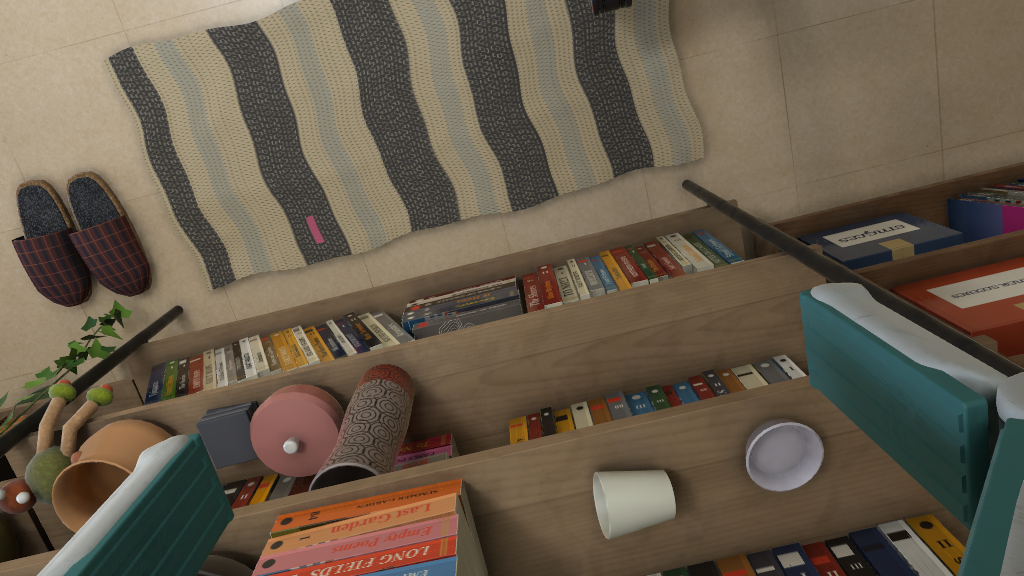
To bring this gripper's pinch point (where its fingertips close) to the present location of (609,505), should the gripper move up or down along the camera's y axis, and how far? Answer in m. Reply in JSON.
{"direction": "down", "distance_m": 0.161}

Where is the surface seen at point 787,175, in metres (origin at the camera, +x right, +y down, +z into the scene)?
(0.588, -0.240, 1.505)

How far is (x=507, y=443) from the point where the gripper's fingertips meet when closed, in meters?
0.907

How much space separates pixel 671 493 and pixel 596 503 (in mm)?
77

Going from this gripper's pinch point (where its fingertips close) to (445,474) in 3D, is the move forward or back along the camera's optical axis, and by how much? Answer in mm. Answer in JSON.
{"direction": "forward", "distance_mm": 493}

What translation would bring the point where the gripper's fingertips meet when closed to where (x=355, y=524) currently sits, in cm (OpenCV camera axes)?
(-13.8, 18.3, 46.1)

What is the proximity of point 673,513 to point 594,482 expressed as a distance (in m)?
0.077

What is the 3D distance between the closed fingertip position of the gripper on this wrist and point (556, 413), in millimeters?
879

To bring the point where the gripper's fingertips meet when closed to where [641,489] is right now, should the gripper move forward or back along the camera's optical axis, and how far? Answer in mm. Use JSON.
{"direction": "forward", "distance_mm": 457}

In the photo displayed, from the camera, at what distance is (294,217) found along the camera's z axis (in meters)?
1.497

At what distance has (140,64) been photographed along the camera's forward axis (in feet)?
4.579

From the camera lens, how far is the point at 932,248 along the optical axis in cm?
127.9

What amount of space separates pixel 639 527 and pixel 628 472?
4.8 cm

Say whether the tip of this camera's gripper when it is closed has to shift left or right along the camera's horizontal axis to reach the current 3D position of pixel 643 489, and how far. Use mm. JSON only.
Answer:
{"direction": "right", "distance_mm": 119}

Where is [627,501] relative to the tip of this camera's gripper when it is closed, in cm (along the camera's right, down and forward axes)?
(10.3, 15.9, 45.0)

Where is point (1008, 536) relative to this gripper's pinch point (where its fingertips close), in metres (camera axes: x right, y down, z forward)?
(0.059, 0.000, -0.088)

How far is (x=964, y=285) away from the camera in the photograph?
3.521 ft

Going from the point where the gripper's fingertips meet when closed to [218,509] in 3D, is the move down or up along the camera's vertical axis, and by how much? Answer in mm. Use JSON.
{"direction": "down", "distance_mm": 25}

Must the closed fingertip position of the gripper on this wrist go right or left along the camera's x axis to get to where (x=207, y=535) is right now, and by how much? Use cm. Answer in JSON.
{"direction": "left", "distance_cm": 6.8}

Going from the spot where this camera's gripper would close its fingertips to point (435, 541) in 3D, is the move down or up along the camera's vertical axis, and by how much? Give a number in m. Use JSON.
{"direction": "down", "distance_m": 0.181}
